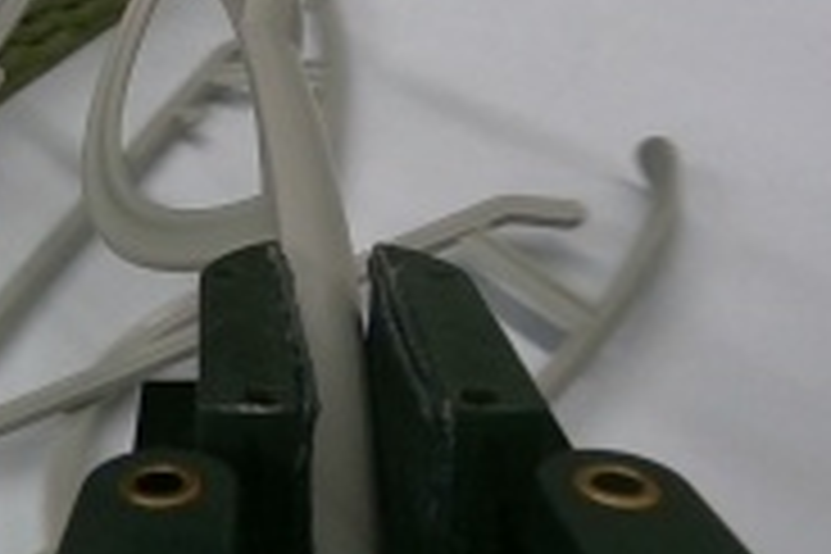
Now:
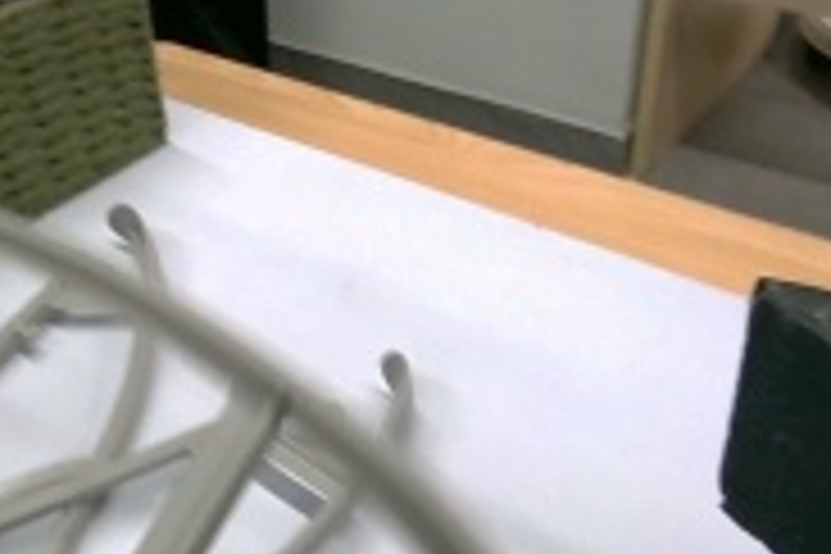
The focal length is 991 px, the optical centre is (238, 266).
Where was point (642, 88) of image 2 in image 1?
out of view
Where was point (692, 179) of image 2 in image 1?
out of view
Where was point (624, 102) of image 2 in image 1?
out of view
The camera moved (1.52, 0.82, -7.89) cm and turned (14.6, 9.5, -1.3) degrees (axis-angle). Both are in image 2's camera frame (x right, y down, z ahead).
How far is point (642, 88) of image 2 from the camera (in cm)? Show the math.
In image 1: out of view, so can't triangulate
Depth ≈ 150.9 cm
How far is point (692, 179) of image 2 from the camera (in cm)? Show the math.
In image 1: out of view, so can't triangulate
Depth ≈ 157.5 cm
